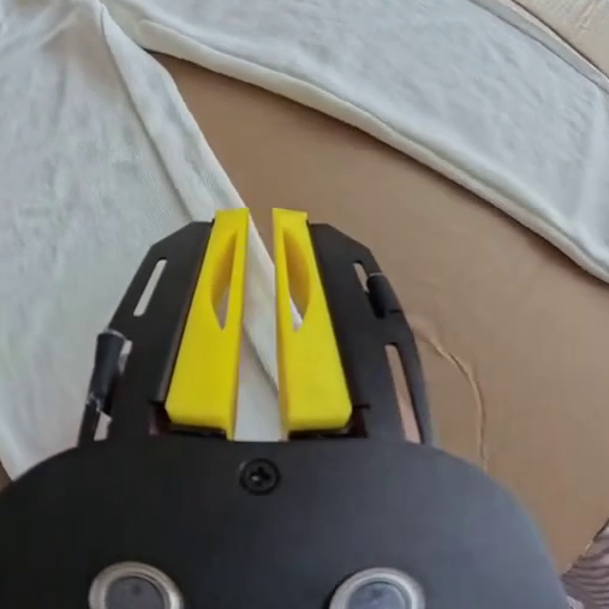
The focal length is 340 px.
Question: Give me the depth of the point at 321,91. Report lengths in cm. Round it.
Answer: 26

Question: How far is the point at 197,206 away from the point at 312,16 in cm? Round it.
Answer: 26

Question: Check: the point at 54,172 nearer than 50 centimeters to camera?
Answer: Yep

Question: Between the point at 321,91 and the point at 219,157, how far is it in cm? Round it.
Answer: 11

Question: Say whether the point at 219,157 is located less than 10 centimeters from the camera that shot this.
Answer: Nope

